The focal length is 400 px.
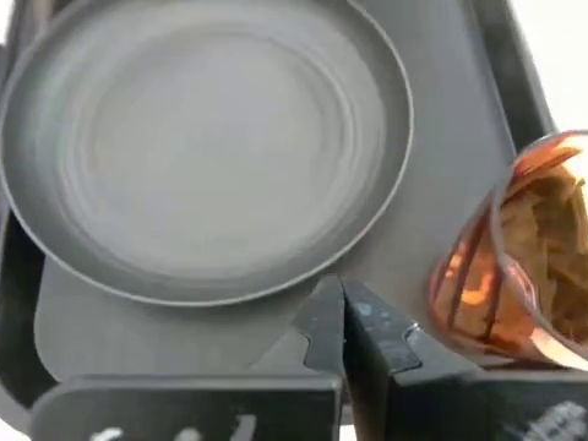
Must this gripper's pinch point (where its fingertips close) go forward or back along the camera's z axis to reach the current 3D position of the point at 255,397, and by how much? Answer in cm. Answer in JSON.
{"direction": "back", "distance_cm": 7.4}

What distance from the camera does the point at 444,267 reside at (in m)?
0.218

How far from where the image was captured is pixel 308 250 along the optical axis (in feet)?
0.758

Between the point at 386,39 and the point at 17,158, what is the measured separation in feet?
0.787

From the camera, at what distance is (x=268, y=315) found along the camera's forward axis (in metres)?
0.225

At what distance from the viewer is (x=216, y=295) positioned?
21.8cm

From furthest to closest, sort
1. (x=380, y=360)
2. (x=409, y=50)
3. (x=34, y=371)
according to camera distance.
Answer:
(x=409, y=50) > (x=34, y=371) > (x=380, y=360)

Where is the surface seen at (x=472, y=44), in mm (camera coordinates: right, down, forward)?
(138, -136, 300)

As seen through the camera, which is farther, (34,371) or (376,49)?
(376,49)

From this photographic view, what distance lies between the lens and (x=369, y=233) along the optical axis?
0.807 feet

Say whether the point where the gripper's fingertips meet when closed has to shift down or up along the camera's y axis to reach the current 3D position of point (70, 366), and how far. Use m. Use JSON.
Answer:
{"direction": "down", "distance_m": 0.060}

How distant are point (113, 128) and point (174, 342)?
0.470 feet

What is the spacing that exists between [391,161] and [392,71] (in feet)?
0.208

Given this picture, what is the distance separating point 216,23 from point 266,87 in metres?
0.061

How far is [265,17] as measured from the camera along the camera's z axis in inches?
10.88

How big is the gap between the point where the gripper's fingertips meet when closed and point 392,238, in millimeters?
146

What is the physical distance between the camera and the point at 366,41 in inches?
10.44

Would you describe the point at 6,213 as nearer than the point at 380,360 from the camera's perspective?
No

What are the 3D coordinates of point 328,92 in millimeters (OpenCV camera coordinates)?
(24, -87, 267)

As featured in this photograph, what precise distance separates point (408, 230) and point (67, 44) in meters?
0.252

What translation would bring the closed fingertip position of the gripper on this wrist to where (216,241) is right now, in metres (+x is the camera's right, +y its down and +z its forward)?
(-0.060, -0.006, 0.128)

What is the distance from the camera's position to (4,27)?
0.293m

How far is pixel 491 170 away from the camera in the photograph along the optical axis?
10.40 inches

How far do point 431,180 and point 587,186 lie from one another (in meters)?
0.113

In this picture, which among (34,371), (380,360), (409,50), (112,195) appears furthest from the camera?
(409,50)

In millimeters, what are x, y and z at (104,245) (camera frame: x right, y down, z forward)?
(-110, 15, 233)

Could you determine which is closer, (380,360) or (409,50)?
(380,360)
